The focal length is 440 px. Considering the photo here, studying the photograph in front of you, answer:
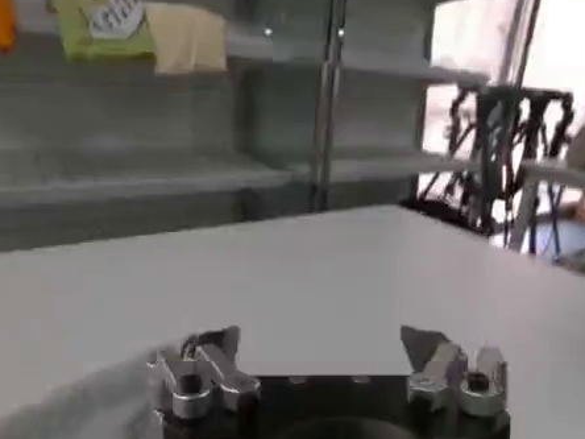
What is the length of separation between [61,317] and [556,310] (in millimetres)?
518

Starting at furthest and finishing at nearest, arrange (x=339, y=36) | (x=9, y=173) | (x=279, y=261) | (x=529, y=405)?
(x=339, y=36)
(x=9, y=173)
(x=279, y=261)
(x=529, y=405)

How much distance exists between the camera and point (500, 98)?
204.0 cm

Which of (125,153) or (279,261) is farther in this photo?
(125,153)

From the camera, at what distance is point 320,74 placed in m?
1.197

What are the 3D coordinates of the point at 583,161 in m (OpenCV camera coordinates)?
(1.027, -0.205, 1.522)

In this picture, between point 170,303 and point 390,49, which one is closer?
point 170,303

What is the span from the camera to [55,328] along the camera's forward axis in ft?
1.217

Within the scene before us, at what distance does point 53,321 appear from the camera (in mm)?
381

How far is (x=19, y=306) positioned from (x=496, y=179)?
219.1 centimetres

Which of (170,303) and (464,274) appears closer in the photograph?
(170,303)

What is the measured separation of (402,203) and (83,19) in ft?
4.478

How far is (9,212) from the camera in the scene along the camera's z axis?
49.74 inches

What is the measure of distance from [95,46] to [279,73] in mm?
574

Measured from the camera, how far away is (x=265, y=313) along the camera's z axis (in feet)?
1.402

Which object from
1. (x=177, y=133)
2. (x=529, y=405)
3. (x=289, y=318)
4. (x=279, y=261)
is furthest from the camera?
(x=177, y=133)

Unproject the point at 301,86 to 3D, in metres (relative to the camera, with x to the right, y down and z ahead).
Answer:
(0.026, -0.388, 1.278)

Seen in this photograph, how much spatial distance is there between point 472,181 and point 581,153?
675 millimetres

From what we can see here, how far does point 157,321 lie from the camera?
395mm

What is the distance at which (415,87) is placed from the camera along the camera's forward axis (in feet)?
6.693

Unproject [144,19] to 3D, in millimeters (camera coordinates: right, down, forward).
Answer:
(-338, -457, 1000)

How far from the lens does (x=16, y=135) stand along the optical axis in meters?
1.244

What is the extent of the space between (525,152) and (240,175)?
1894mm
